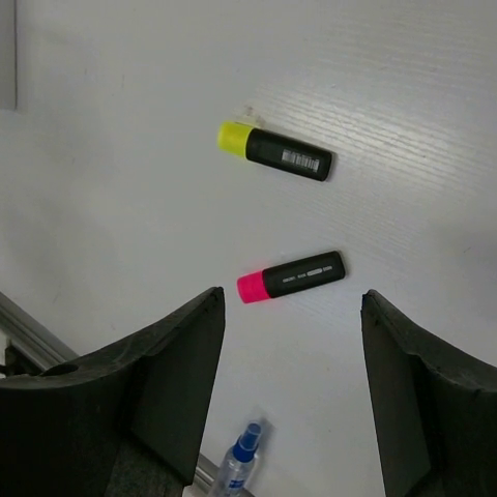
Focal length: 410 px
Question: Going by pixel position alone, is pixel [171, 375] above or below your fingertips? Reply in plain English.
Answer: In the photo, pixel [171, 375] is below the fingertips.

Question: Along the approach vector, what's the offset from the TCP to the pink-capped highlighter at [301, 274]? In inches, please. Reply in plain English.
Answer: Projected onto the approach axis, the distance from the fingertips to the pink-capped highlighter at [301, 274] comes to 4.7 inches.

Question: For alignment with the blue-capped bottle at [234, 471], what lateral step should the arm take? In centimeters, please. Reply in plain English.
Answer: To line the gripper up with the blue-capped bottle at [234, 471], it needs to move 6.8 centimeters to the left.

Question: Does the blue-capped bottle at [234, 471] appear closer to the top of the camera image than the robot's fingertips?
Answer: No.

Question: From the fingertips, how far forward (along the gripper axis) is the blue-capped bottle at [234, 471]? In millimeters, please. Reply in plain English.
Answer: Counting only the direction the gripper points, the blue-capped bottle at [234, 471] is ahead of the jaw tips by 7 millimeters.

